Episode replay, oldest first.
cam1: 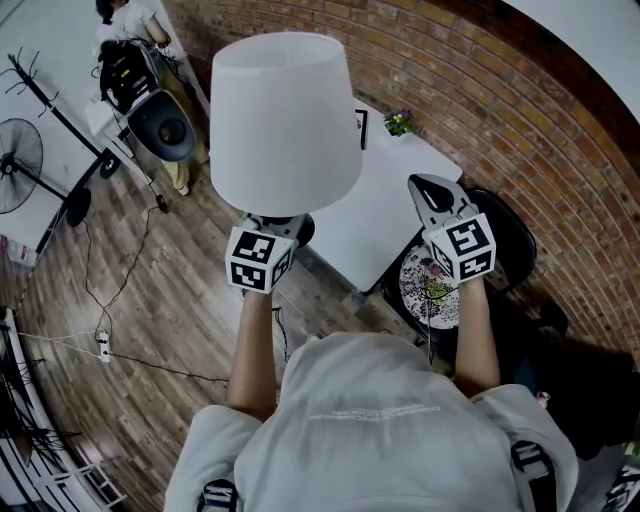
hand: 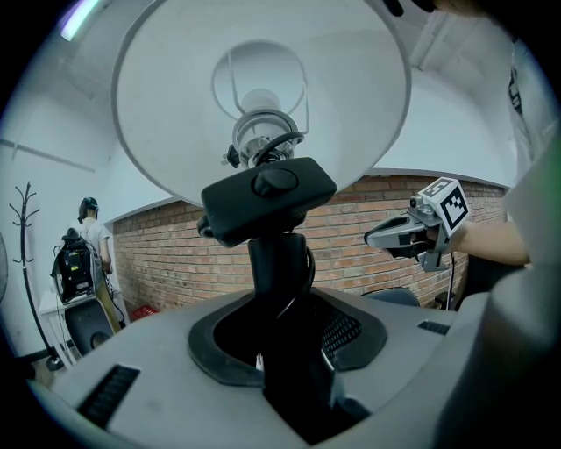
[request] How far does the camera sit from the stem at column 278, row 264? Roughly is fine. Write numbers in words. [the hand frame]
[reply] Eighty-eight millimetres.
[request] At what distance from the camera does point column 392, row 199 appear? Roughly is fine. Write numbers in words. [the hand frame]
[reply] Six hundred forty-two millimetres.
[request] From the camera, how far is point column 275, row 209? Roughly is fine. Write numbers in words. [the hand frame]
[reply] Seventy-six millimetres.
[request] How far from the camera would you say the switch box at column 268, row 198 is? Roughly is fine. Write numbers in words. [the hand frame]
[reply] Seventy-eight millimetres.
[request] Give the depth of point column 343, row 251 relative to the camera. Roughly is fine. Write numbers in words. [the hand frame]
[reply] Six hundred sixty-two millimetres.
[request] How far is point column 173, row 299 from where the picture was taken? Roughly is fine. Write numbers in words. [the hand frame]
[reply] Seven hundred sixty-nine millimetres.
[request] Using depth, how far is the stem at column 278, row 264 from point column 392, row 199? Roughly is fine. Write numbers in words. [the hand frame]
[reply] Eight hundred seventy-six millimetres.
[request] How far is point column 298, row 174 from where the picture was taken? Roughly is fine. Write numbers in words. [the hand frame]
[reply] Eighty-five millimetres.
